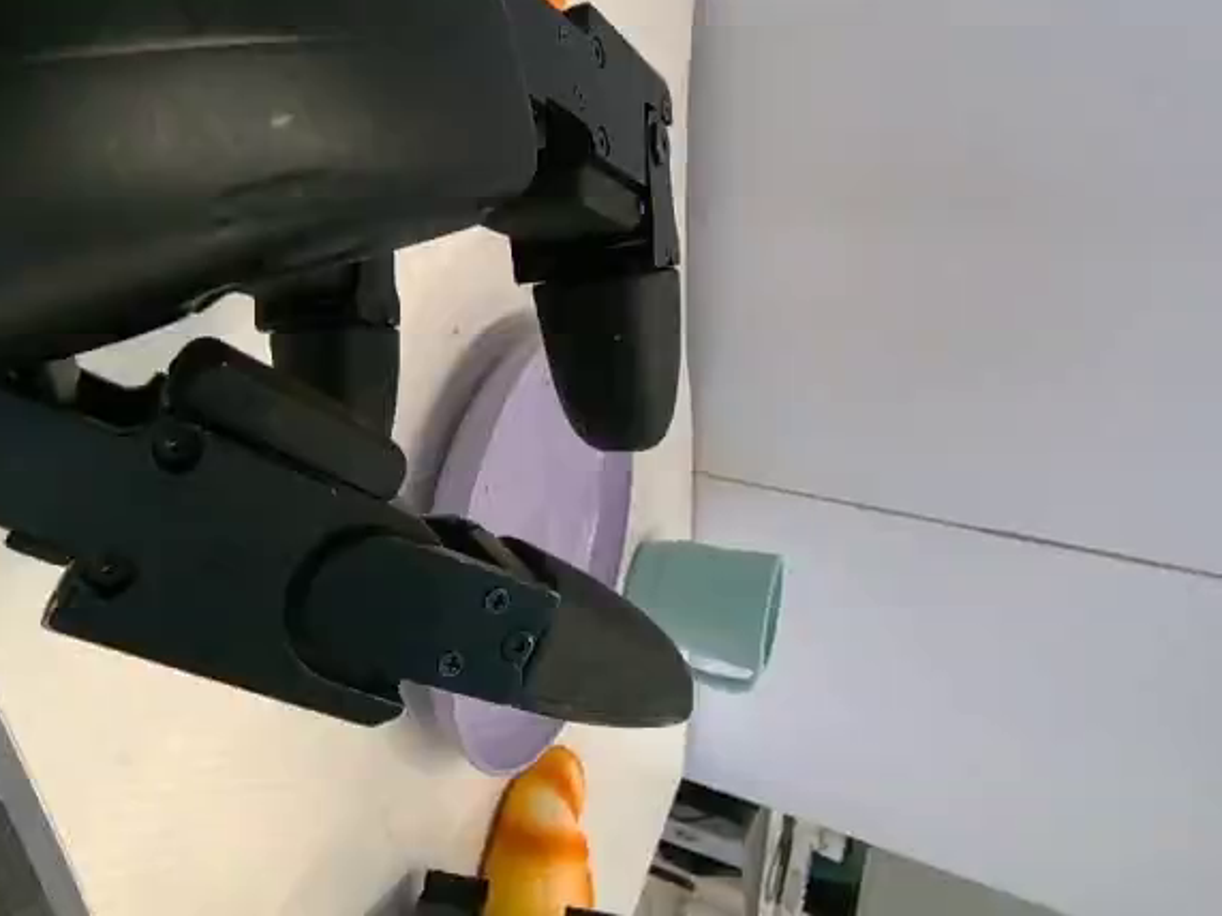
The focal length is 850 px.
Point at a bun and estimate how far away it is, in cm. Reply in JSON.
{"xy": [542, 840], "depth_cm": 40.8}
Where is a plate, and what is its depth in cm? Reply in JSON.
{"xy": [568, 508], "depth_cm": 44.5}
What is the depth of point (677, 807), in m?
1.667
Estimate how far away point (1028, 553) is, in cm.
61.8
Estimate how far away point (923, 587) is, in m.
0.673
